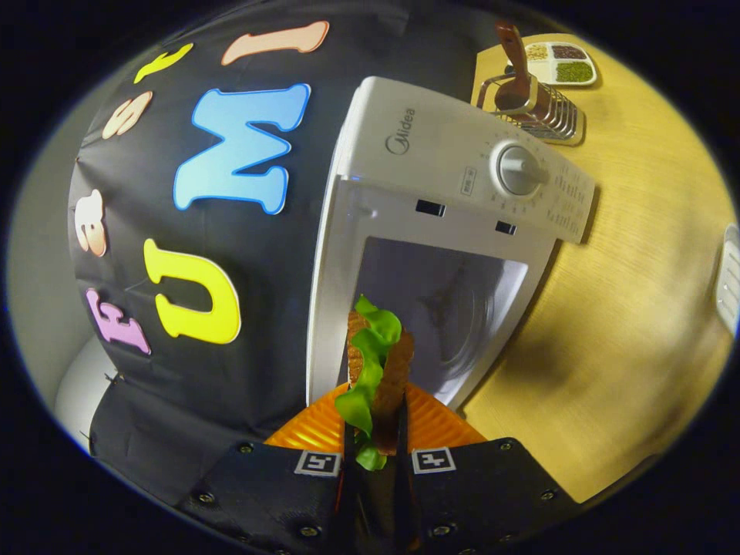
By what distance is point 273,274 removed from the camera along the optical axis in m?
0.509

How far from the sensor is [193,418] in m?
0.544

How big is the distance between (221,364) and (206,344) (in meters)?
0.076

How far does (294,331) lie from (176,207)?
446 millimetres

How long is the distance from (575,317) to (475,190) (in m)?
0.190

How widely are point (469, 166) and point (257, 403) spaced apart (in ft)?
2.484

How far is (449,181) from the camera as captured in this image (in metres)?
0.136

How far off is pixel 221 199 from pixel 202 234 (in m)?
0.100

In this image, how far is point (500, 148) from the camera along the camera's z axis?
5.03 inches

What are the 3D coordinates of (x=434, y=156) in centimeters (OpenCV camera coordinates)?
(3.8, -8.2, 12.6)

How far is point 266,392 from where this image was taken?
0.570 meters

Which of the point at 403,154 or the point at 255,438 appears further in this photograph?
the point at 255,438

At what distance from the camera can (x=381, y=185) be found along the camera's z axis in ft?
0.440

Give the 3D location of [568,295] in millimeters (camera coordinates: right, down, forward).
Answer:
(215, 21, 202)

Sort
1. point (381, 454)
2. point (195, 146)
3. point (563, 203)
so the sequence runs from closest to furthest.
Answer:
point (381, 454), point (563, 203), point (195, 146)

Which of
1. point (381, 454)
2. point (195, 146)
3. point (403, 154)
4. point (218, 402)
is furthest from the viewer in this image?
point (218, 402)

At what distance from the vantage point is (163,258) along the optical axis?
16.93 inches

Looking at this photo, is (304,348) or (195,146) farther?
(304,348)

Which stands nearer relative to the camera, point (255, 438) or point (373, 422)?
point (373, 422)

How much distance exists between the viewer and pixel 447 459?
0.054 m

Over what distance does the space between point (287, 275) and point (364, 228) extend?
406 millimetres

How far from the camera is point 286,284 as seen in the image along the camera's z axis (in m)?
0.521

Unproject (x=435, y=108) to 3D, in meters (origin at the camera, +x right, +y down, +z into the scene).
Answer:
(0.038, -0.116, 0.110)
